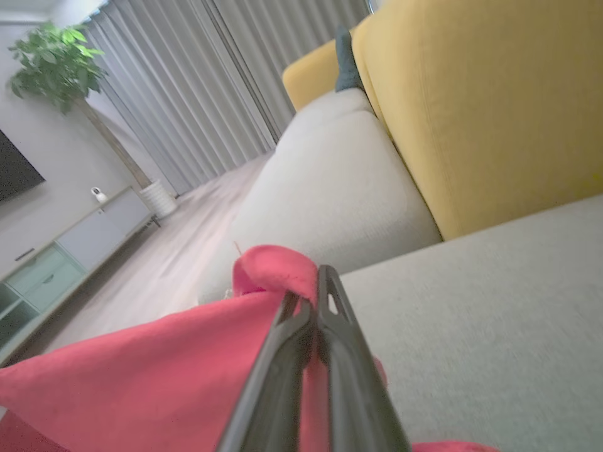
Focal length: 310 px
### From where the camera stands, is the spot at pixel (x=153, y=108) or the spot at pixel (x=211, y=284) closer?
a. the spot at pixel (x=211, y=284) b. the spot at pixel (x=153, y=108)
a.

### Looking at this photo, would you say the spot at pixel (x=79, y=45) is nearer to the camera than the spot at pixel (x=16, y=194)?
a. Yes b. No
b.

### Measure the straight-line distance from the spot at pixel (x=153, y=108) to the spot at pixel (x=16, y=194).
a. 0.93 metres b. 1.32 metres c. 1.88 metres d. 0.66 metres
c.

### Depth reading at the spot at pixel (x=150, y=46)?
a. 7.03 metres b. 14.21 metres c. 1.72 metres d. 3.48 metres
d.

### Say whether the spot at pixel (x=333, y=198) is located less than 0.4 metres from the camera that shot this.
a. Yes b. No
b.

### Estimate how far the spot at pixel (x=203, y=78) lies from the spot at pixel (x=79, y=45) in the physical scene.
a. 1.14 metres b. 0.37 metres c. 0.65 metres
a.

